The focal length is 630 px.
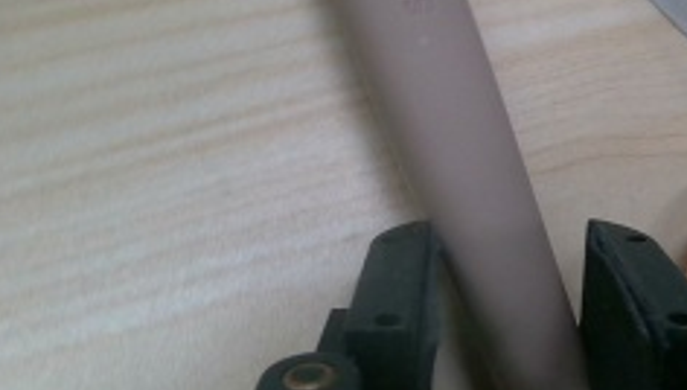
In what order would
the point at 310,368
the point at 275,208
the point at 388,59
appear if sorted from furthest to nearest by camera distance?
the point at 275,208 → the point at 388,59 → the point at 310,368

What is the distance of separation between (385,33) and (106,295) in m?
0.061

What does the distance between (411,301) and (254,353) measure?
0.042 meters

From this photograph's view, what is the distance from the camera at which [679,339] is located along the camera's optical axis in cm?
6.4

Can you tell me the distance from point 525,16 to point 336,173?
0.052 m

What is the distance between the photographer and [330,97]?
0.120m

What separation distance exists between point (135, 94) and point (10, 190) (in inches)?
0.99

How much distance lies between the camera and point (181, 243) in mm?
111

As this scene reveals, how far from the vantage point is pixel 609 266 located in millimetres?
80

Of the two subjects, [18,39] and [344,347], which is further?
[18,39]

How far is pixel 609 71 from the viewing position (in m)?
0.126

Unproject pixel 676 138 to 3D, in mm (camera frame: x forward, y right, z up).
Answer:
(124, 69, 12)

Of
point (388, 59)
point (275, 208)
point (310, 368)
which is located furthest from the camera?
point (275, 208)

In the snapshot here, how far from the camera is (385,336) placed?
7.0 cm

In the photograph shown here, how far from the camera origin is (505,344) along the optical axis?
8.5 cm

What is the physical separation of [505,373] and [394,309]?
0.024 m

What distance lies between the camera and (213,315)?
108 millimetres

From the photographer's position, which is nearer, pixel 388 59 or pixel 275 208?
pixel 388 59

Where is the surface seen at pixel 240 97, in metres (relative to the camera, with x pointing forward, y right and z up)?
(0.119, -0.018, 0.017)

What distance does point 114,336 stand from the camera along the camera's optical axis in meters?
0.107

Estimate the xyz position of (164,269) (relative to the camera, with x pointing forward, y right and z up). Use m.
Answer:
(0.110, -0.029, -0.012)

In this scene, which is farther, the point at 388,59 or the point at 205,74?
the point at 205,74
